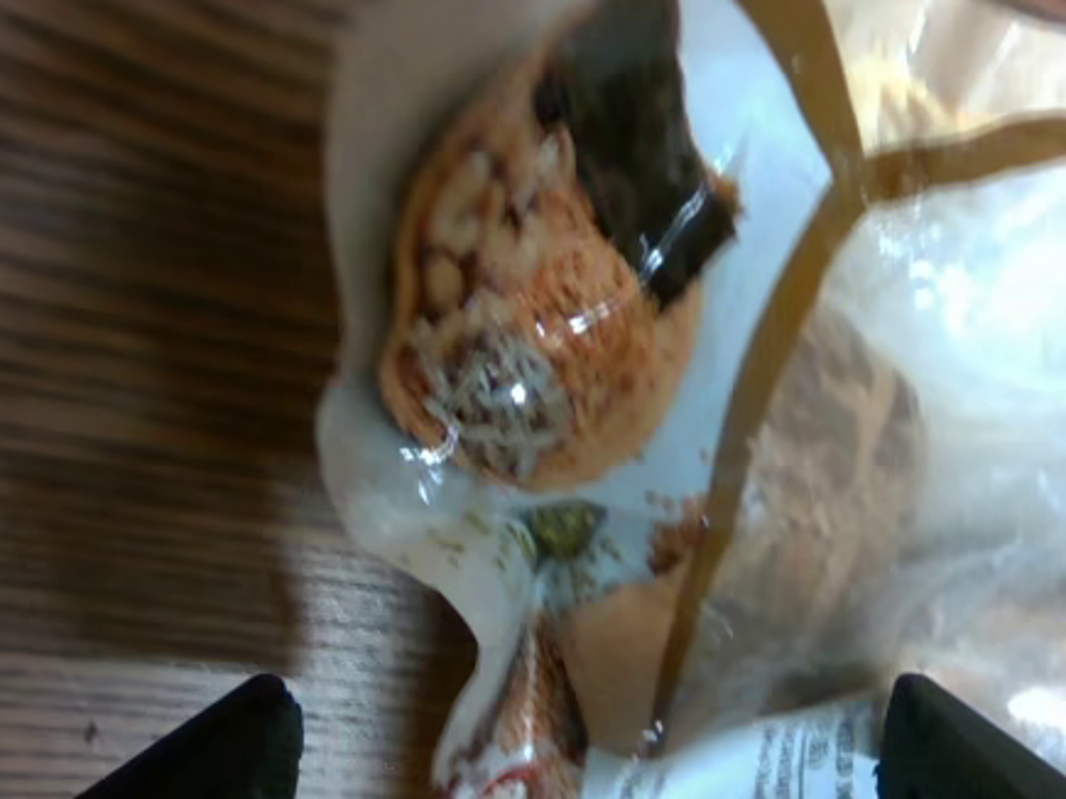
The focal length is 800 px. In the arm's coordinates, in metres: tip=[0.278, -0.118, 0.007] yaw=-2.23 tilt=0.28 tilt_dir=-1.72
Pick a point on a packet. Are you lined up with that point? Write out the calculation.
Packet: pixel (888, 449)
Where the gripper would land: (570, 719)
Gap right in the picture ≈ 0.038 m
Gap up in the picture ≈ 0.032 m
Picture right, in the arm's axes = (cos(yaw), sin(yaw)) = (cos(-2.23), sin(-2.23)) = (-0.612, -0.790)
Picture up, in the arm's axes = (-sin(yaw), cos(yaw)) = (0.790, -0.612)
Move = gap right · picture right + gap up · picture up = 0.038 · (-0.612, -0.790) + 0.032 · (0.790, -0.612) = (0.002, -0.050) m
Target = tip + move = (0.278, -0.118) + (0.002, -0.050) = (0.280, -0.168) m
Length of the move = √(0.002² + (-0.050)²) = 0.050 m
Lined up (within 0.02 m)? 0.050 ≥ 0.02, so no
